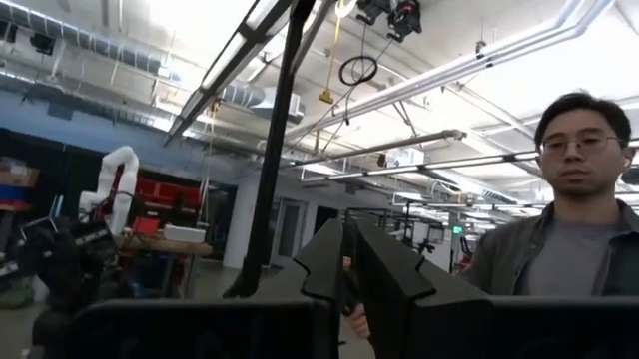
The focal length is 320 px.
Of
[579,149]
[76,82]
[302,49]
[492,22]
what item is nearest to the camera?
[579,149]

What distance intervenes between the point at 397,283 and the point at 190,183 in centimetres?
479.3

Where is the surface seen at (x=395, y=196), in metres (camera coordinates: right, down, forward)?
(1.200, 0.234, 5.239)

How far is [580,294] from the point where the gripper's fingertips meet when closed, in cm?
71.2

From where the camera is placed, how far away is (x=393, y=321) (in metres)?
0.072

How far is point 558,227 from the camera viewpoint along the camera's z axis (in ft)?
2.331

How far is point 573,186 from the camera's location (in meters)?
0.678

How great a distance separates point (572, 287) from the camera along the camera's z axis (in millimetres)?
615

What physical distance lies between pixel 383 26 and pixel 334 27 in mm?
425

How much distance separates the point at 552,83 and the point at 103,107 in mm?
5377

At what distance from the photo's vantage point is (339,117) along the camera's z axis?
4.090 meters

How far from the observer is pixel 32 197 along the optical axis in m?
3.548

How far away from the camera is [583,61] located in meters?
2.731

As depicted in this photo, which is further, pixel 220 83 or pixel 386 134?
pixel 386 134

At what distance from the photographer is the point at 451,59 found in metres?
2.988

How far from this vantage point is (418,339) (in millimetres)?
59

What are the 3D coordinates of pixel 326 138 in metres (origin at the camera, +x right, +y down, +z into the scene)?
(0.079, -0.672, 4.901)

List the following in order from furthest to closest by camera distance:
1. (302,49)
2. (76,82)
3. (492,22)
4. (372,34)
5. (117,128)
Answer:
(117,128)
(76,82)
(372,34)
(492,22)
(302,49)

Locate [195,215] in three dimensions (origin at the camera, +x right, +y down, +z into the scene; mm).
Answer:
(-1694, 448, 4317)

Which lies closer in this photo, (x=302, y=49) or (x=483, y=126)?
(x=302, y=49)

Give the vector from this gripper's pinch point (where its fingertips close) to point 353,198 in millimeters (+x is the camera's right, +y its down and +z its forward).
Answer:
(512, 248, 5145)

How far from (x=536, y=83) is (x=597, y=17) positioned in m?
1.152

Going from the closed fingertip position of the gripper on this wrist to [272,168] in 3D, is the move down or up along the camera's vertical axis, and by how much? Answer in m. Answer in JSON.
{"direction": "up", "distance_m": 0.056}

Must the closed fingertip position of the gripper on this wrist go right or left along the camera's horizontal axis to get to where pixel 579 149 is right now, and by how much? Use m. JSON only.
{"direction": "right", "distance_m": 0.533}

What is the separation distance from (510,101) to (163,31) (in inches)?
145.79

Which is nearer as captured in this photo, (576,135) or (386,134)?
(576,135)

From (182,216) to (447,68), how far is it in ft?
11.711
